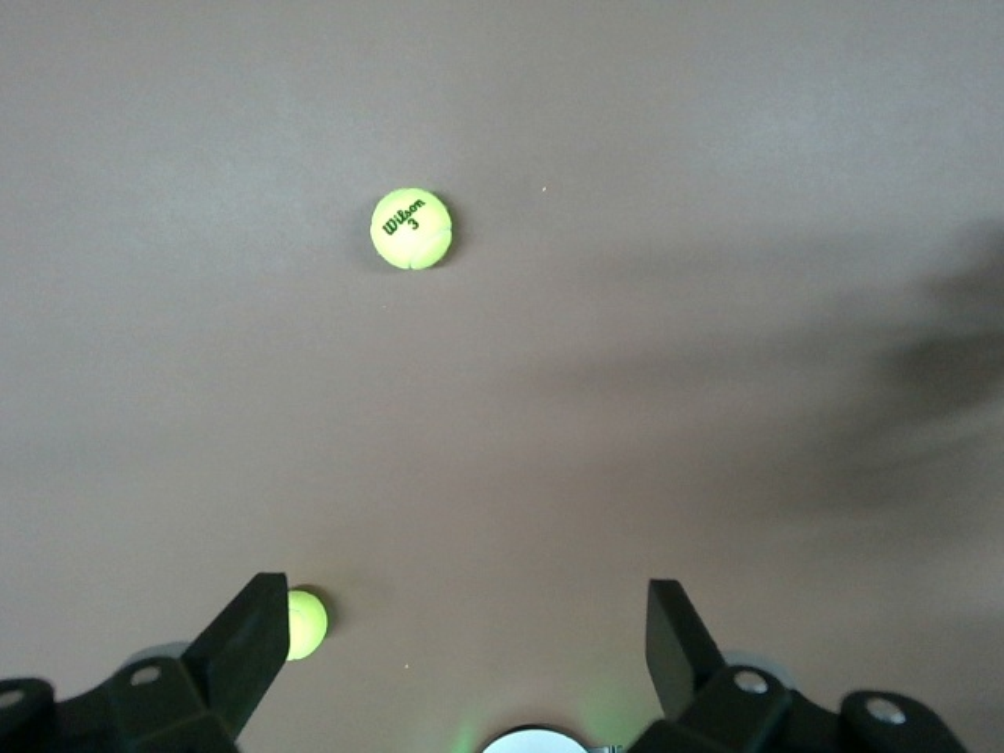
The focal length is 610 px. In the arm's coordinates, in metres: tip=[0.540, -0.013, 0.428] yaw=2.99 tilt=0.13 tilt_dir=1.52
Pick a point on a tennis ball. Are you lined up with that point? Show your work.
Tennis ball: pixel (410, 228)
Spot straight below the gripper: (489, 348)
Error right in the picture ≈ -0.062 m
Error up in the picture ≈ 0.112 m
Picture right, in the arm's axes = (cos(yaw), sin(yaw)) = (cos(2.99), sin(2.99)) = (-0.989, 0.151)
Picture up, in the arm's axes = (-sin(yaw), cos(yaw)) = (-0.151, -0.989)
Move = error right * picture right + error up * picture up = -0.062 * (-0.989, 0.151) + 0.112 * (-0.151, -0.989) = (0.044, -0.120) m
Goal = tip + move = (0.540, -0.013) + (0.044, -0.120) = (0.584, -0.133) m
Distance to move = sqrt(0.044^2 + (-0.120)^2) = 0.128 m
Lined up (within 0.02 m)? 0.128 >= 0.02, so no
